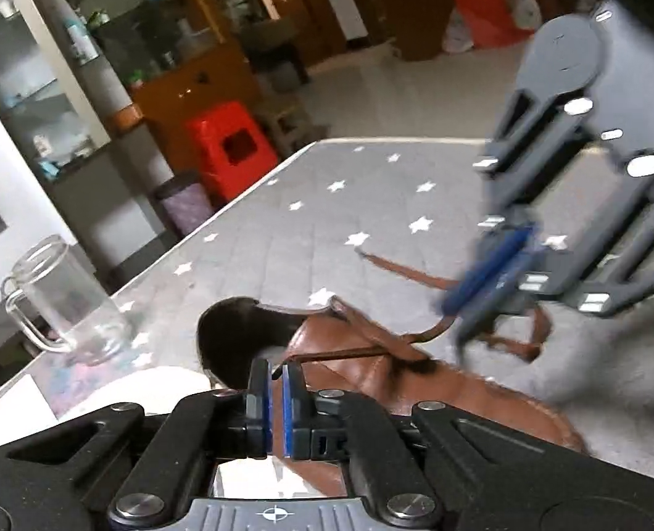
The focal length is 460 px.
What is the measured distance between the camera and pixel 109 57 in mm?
2087

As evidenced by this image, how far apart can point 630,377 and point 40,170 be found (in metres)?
2.059

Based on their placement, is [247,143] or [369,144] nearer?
[369,144]

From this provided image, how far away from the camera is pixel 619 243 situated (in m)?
0.137

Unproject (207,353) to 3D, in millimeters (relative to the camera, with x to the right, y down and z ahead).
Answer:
(-77, 58, 289)

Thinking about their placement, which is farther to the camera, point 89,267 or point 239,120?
point 239,120

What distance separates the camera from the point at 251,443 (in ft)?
0.326

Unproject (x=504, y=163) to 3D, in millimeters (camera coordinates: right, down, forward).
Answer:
(75, -42, 180)

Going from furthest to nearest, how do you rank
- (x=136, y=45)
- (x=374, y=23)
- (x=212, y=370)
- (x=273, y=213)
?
(x=374, y=23) > (x=136, y=45) > (x=273, y=213) > (x=212, y=370)

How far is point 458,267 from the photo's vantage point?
377mm

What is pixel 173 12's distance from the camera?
2.328 metres

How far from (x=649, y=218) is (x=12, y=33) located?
2.206 m

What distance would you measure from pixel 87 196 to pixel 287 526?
2.343 metres

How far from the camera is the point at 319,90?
155.12 inches

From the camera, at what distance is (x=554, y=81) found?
15.9 centimetres

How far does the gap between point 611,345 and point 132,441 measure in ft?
0.941

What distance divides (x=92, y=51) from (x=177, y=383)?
2070 millimetres

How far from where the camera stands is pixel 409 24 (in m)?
3.489

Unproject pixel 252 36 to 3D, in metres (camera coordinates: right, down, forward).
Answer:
(-0.643, -2.119, 3.846)

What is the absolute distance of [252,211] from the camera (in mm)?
631

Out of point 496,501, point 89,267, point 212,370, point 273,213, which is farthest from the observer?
point 89,267

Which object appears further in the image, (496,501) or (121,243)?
(121,243)

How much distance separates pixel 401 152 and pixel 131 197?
1911mm
